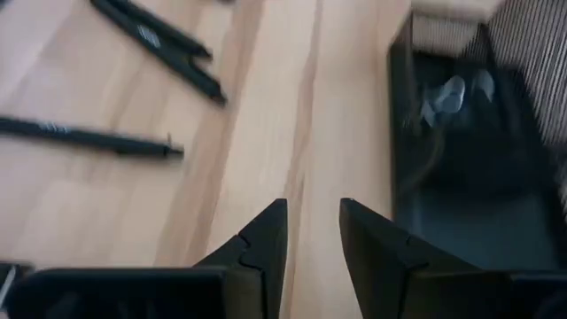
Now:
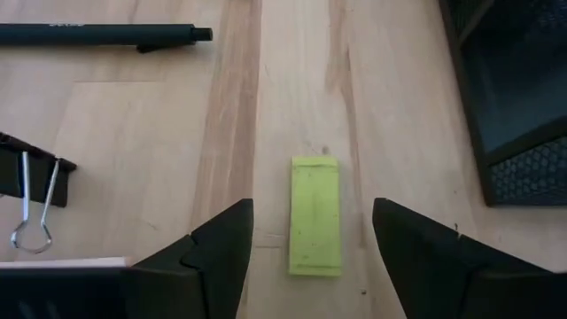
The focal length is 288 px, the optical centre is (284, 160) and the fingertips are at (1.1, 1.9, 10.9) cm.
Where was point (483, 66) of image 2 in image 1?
[417, 203]
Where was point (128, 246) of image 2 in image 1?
out of view
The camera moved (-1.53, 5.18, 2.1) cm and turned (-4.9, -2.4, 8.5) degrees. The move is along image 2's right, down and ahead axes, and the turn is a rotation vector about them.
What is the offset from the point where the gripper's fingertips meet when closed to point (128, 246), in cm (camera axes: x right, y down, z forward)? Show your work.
Match in image 1: out of view, so can't triangulate
Depth by eye ≈ 11.7 cm
Right of the camera = (x - centre x) × depth / focal length = (128 - 284) × 11.7 / 288 = -6.3 cm
Down from the camera = (y - centre y) × depth / focal length = (246 - 160) × 11.7 / 288 = 3.5 cm
From the fingertips = (right, down, depth) - fingertips = (-6.3, 3.5, 11.7) - (1.1, 1.9, 10.9) = (-7.4, 1.6, 0.8) cm
Is that point where the fingertips would close? no
